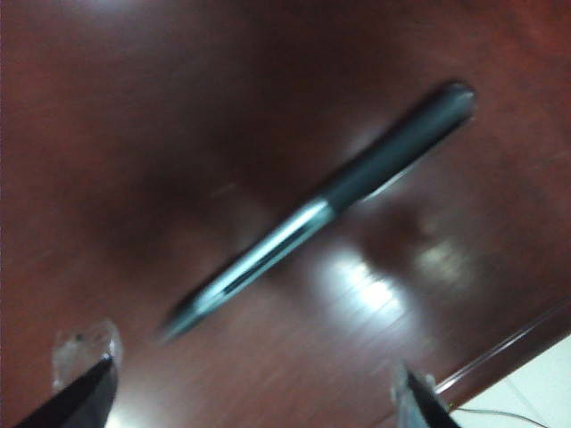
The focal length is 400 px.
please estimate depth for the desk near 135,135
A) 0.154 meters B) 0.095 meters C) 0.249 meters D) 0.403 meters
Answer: A) 0.154 meters
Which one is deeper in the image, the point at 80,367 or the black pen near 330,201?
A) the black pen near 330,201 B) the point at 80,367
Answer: B) the point at 80,367
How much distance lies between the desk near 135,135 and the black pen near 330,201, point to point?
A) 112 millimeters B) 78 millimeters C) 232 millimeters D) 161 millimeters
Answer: B) 78 millimeters
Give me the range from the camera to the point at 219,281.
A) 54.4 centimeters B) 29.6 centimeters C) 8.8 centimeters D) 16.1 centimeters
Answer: D) 16.1 centimeters
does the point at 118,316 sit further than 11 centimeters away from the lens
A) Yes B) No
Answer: A) Yes
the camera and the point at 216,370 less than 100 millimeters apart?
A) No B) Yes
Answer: A) No
